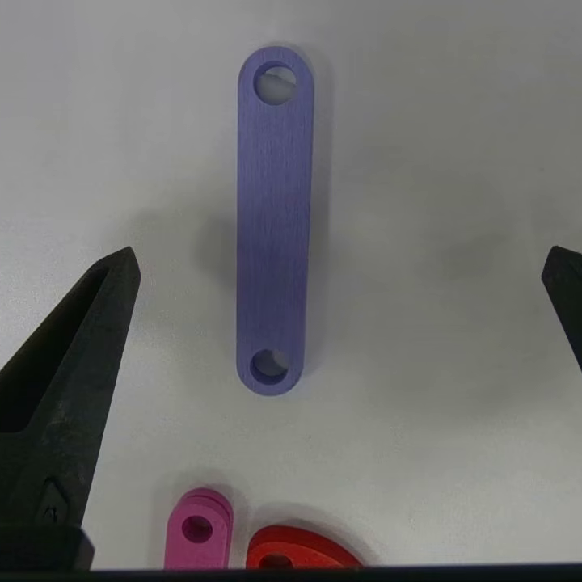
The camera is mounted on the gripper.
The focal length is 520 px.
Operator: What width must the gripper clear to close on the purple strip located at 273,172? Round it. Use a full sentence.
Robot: To fit around the purple strip located at 273,172, the fingers should spread 2 centimetres.
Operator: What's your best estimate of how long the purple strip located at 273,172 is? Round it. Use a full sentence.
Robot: The longest visible dimension of the purple strip located at 273,172 is 9 centimetres.
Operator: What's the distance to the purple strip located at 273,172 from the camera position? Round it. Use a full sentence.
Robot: From where the picture was taken, the purple strip located at 273,172 is about 13 centimetres away.
